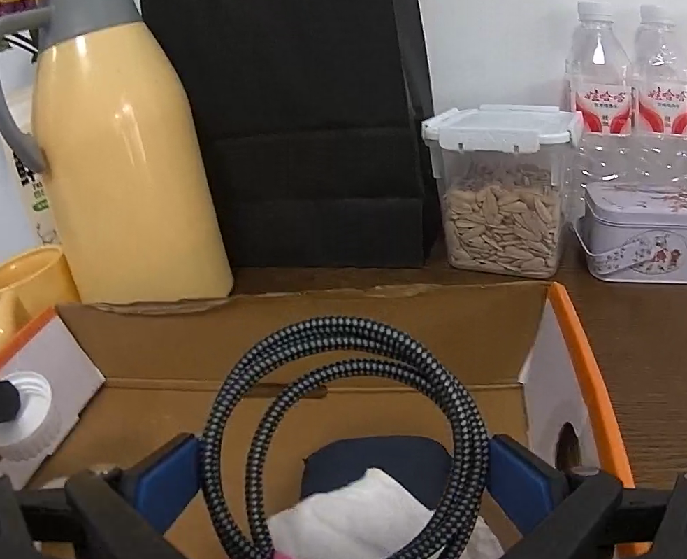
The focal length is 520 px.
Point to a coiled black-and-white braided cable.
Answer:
[344,430]

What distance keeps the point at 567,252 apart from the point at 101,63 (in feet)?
1.341

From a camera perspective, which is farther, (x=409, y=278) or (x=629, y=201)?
(x=409, y=278)

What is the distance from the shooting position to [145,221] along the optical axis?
0.376 metres

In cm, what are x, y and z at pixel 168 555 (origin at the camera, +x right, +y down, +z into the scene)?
(-2.5, 3.8, 6.2)

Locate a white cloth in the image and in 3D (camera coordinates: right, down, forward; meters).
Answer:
(372, 521), at (0.011, 0.087, 0.173)

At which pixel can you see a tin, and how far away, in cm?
[645,241], 36.0 cm

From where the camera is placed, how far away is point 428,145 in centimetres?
39.4

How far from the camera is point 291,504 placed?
0.239 meters

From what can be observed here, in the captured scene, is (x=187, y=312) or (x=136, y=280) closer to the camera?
(x=187, y=312)

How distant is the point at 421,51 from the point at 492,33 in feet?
0.279

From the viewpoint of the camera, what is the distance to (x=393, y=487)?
18.6 centimetres

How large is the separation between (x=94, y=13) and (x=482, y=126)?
0.307 metres

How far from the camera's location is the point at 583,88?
0.406 metres

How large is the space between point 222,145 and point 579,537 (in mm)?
462

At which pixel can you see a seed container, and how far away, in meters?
[502,192], 0.385 meters

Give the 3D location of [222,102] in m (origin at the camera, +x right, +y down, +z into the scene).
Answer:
(-0.111, -0.165, 0.454)

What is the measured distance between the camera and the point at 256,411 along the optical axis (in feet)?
1.005

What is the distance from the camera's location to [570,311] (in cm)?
22.6

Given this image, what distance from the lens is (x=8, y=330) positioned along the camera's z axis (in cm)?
34.3

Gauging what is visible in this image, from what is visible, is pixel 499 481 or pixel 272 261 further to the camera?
pixel 272 261
